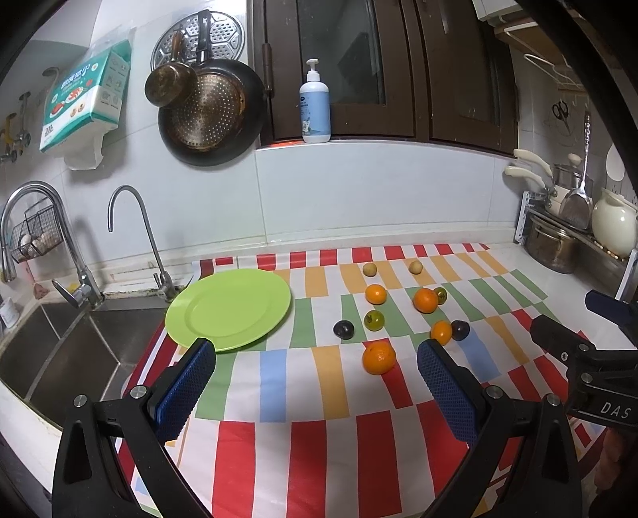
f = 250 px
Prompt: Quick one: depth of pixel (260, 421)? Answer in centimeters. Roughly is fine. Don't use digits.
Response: twenty-two centimetres

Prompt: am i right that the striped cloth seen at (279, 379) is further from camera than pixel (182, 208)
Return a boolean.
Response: false

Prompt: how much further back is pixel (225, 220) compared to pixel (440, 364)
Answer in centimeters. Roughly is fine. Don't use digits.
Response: forty-one centimetres

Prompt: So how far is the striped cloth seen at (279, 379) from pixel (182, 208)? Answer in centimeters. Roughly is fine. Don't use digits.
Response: forty-two centimetres

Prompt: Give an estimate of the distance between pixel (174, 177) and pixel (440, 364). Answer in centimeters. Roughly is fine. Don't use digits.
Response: fifty-five centimetres

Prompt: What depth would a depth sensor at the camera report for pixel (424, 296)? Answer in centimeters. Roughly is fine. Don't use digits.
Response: thirty-five centimetres

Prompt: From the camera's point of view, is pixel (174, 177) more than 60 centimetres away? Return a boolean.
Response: false

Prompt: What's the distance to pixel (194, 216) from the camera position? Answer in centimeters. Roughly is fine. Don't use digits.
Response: forty-eight centimetres

